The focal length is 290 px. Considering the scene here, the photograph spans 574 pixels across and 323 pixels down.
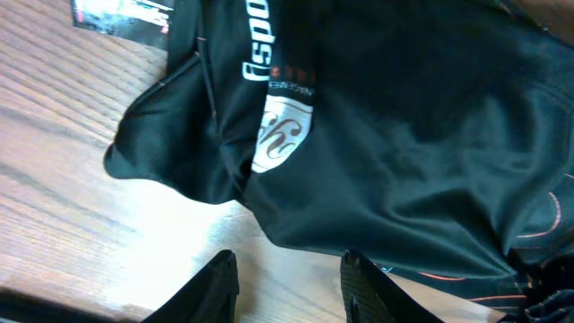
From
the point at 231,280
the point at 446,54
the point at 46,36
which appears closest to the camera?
the point at 231,280

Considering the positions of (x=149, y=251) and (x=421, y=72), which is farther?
(x=149, y=251)

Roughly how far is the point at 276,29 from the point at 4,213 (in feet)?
0.790

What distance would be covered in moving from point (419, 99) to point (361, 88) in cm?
2.5

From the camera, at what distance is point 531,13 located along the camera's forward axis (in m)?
0.133

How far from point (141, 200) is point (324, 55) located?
15.8cm

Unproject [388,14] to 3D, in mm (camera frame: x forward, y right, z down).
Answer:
(123, 43, -63)

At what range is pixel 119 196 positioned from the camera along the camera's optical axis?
199mm

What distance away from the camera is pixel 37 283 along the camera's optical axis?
25.4cm

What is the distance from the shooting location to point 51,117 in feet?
0.552

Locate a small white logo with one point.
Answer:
(282,130)

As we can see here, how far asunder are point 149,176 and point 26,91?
9.3 cm

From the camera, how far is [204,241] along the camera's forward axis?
220 millimetres

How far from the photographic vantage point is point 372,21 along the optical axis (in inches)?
4.86

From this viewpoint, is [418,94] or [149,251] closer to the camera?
[418,94]

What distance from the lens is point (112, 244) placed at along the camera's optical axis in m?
0.225

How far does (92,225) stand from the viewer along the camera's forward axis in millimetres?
214

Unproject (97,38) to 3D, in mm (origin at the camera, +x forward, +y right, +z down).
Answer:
(144, -96, -62)
